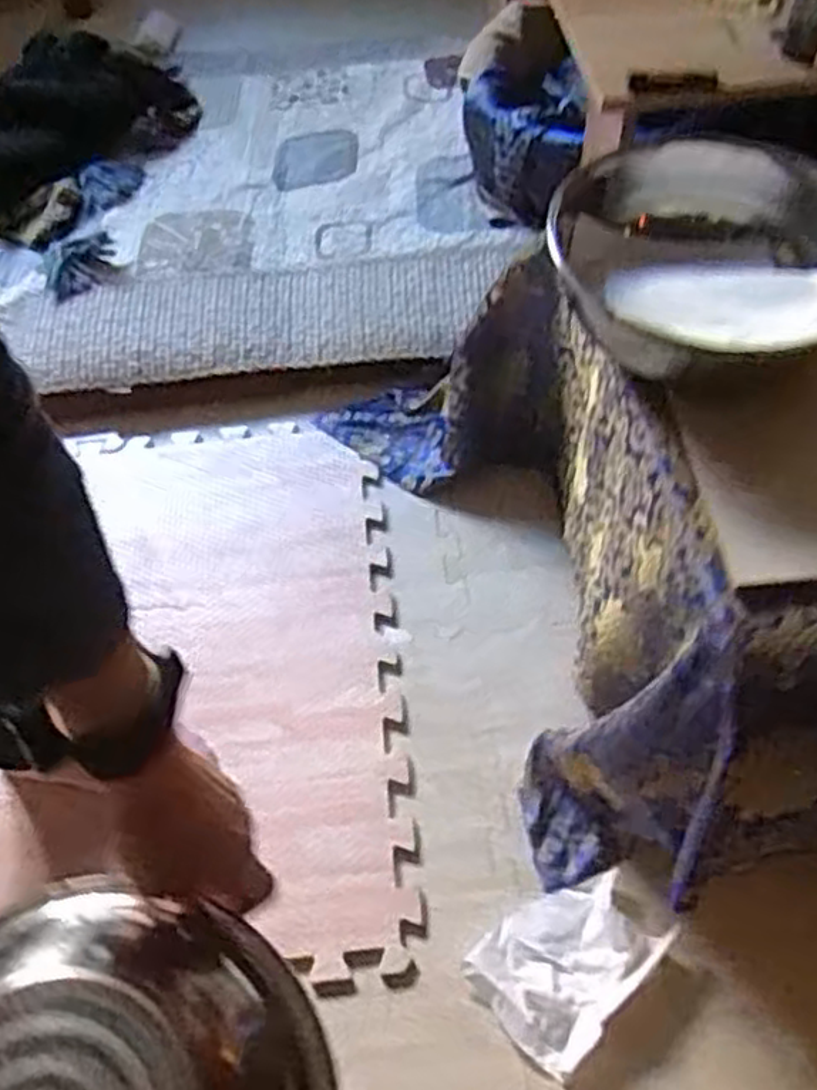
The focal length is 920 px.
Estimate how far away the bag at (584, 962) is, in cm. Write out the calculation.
Edges: (640, 875), (502, 1031)
Actual span ≈ 17.0 cm
Apparent span = √((640 − 502)² + (1031 − 875)²) = 208 px
Distance = focal length × actual span / apparent span = 920 × 17.0 / 208 = 75.2 cm
